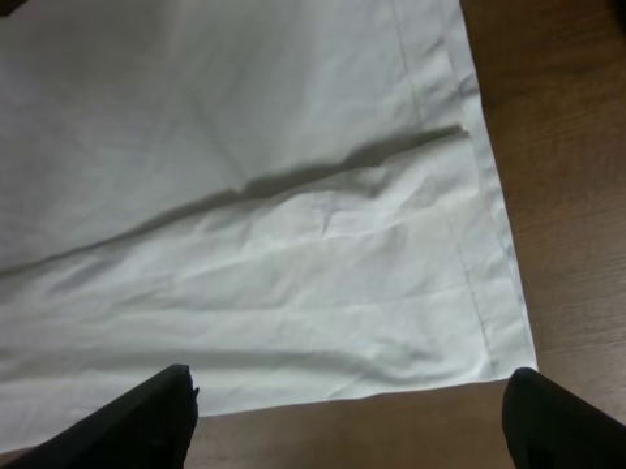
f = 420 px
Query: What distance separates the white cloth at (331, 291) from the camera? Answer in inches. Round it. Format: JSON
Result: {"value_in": 11}
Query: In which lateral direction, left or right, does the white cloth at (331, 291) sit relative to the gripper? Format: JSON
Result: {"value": "left"}
